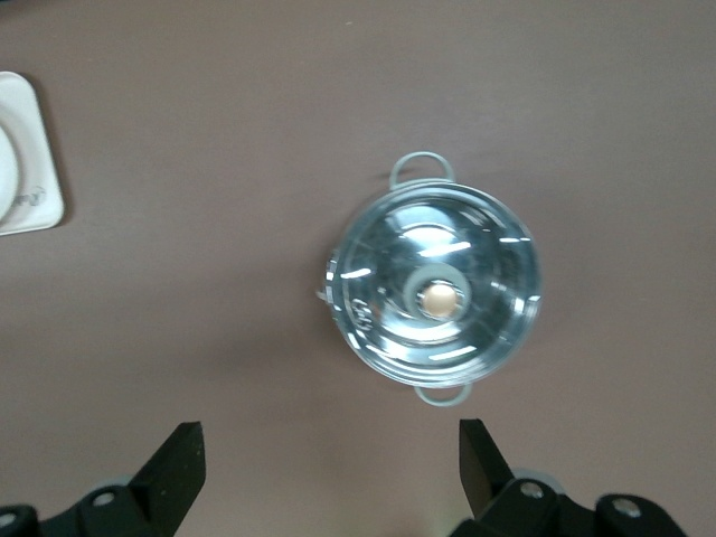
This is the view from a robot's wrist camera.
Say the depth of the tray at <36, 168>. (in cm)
62.5 centimetres

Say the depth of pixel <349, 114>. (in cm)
59.4 centimetres

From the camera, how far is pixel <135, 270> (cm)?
64.7 centimetres

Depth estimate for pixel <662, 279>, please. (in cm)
60.9 centimetres

